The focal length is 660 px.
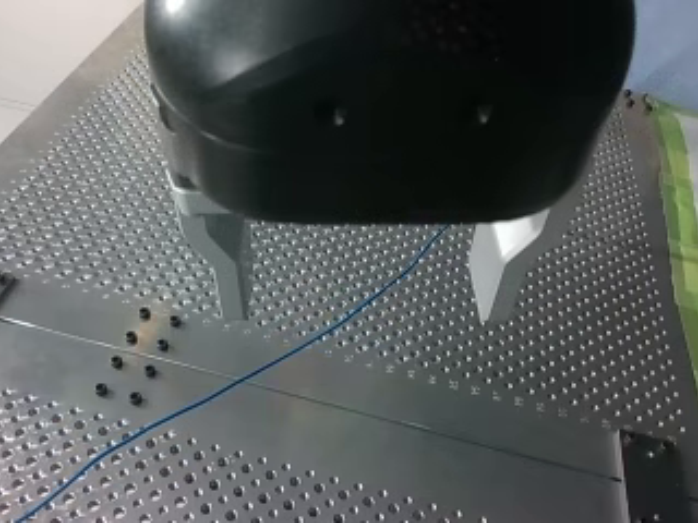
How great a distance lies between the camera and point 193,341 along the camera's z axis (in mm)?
602

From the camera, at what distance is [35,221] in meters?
0.679

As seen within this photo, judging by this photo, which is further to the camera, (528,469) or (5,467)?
(528,469)

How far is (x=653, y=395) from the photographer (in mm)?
645

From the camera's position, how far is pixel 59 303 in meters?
0.608

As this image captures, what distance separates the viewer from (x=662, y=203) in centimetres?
87.7

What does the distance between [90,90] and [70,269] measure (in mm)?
331

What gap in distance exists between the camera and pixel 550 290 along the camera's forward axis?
0.727m

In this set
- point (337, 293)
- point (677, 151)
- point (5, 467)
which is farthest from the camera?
point (677, 151)

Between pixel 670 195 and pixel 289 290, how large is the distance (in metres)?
0.545

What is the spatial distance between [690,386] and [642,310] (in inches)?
3.88

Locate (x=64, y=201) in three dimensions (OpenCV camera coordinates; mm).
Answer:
(-309, -65, 708)

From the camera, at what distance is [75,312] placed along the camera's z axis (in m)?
0.603

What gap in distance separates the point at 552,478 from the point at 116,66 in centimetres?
75.7

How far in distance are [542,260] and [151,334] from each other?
0.436m

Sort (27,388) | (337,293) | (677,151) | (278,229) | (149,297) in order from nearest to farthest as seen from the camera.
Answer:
(27,388) → (149,297) → (337,293) → (278,229) → (677,151)

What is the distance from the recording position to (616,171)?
36.13 inches

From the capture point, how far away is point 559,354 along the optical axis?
665 mm

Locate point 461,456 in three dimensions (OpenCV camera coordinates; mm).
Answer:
(95, 165, 562)

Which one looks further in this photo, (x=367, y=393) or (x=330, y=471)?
(x=367, y=393)

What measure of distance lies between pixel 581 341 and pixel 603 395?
6.5cm

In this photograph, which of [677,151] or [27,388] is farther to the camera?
[677,151]

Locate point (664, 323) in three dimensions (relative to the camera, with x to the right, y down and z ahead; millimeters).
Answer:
(331, 66, 719)
